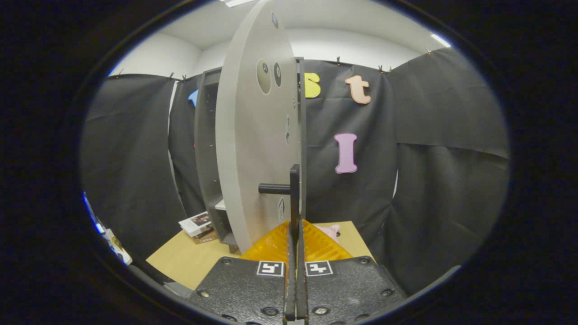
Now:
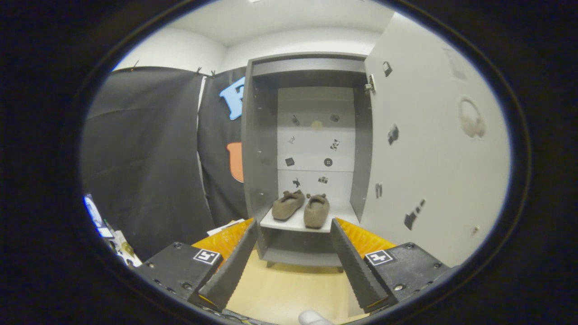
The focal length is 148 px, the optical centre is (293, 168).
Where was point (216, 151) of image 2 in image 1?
[185, 150]
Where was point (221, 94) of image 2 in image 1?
[190, 97]
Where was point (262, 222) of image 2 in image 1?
[216, 205]
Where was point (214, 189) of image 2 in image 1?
[184, 185]
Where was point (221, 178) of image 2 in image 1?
[190, 175]
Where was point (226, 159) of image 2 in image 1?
[193, 156]
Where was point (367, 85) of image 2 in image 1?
[293, 85]
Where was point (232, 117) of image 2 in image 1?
hidden
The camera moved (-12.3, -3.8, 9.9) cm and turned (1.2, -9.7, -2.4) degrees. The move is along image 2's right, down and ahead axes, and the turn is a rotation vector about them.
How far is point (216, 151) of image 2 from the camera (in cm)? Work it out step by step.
Match in image 1: (185, 150)
Lens distortion: too large to triangulate
Depth by eye ≈ 98.0 cm
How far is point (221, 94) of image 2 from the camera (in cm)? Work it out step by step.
Match in image 1: (190, 97)
Lens distortion: too large to triangulate
Depth by eye ≈ 92.8 cm
